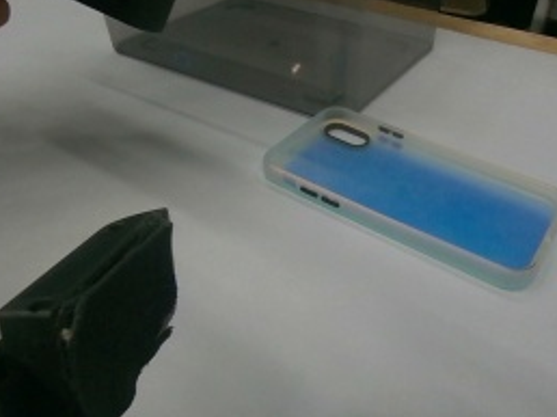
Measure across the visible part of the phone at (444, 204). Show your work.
Real size ≈ 15.1 cm
Endpoints: (285, 140), (544, 244)
Size in the image = √((544 - 285)² + (244 - 140)²) = 279 px
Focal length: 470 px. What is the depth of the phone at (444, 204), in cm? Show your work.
Distance = focal length · real size / size in the image = 470 · 15.1 / 279 = 25.4 cm
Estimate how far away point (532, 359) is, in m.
0.174
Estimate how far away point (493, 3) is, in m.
1.609
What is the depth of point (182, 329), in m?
0.183
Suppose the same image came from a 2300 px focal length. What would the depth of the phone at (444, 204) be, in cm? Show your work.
Distance = focal length · real size / size in the image = 2300 · 15.1 / 279 = 124.5 cm
